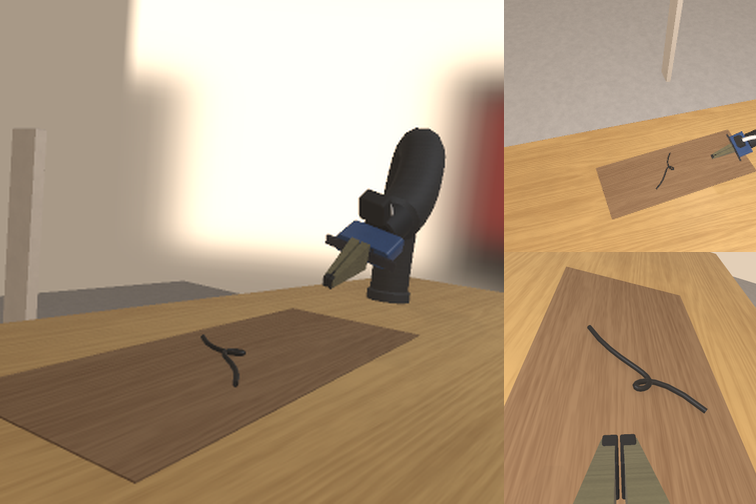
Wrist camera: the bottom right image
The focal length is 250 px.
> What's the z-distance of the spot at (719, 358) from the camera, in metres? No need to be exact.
Approximately 0.37 metres.
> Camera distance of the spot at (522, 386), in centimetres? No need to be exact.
Approximately 23 centimetres.
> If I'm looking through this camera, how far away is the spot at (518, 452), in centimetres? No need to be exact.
Approximately 19 centimetres.
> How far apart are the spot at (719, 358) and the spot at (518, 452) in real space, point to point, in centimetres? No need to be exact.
Approximately 29 centimetres.
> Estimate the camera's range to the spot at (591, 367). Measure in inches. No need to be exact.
Approximately 11 inches.
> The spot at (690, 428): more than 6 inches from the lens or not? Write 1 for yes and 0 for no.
1
